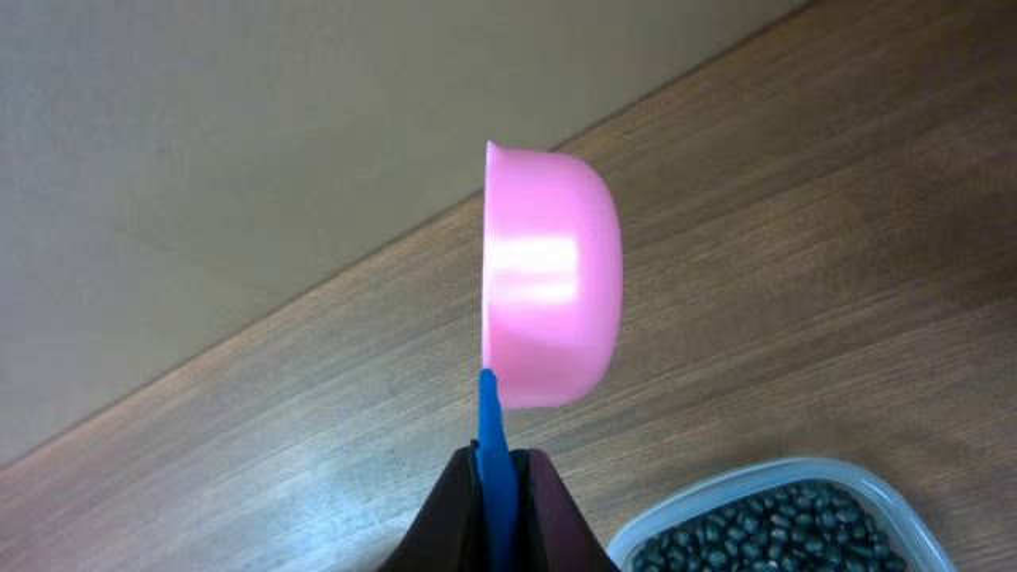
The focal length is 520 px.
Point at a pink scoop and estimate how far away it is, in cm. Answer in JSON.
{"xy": [552, 237], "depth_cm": 10.7}
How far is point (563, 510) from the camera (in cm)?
6.9
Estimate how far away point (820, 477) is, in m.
0.258
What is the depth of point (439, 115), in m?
0.376
